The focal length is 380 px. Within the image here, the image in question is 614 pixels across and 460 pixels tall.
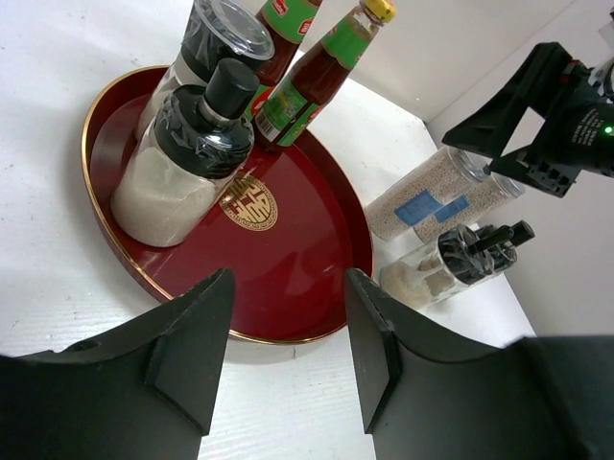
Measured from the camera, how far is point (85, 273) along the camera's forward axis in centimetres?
24.3

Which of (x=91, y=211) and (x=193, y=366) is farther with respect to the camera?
(x=91, y=211)

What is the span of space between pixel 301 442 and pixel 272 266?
0.14m

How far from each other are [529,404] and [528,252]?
825mm

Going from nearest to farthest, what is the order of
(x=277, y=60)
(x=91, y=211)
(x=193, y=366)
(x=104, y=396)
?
(x=104, y=396) → (x=193, y=366) → (x=91, y=211) → (x=277, y=60)

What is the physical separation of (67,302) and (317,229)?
9.96 inches

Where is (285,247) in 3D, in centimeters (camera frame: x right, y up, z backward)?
(-1.4, -1.2, -36.9)

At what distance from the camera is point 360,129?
0.64 meters

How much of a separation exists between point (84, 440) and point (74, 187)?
0.843 ft

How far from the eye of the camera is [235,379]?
270 mm

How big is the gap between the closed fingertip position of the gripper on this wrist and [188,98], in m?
0.13

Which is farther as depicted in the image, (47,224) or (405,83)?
(405,83)

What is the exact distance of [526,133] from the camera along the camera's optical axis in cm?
76.8

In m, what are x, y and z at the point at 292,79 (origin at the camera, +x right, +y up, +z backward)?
(-0.008, 0.156, -0.371)

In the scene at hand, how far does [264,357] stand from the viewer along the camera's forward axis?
29.4 cm

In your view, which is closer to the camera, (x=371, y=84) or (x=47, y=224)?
(x=47, y=224)

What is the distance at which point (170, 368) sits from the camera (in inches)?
3.21

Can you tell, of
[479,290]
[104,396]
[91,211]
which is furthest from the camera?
[479,290]

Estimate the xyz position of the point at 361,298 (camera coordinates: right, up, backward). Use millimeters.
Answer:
(18, -19, -111)

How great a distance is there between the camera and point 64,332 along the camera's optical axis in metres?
0.22

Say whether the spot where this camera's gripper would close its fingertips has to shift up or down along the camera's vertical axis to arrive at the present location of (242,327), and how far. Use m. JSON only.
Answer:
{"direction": "down", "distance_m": 0.055}

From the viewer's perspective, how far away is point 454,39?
736 millimetres

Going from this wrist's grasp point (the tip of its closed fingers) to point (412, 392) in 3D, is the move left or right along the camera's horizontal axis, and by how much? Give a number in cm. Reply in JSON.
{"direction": "right", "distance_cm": 2.3}

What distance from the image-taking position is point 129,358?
6.3 cm

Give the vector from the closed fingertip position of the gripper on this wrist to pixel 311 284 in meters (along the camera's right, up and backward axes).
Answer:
(0.016, -0.031, -0.215)

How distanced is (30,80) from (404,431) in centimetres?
35.7

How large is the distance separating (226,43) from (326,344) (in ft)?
0.84
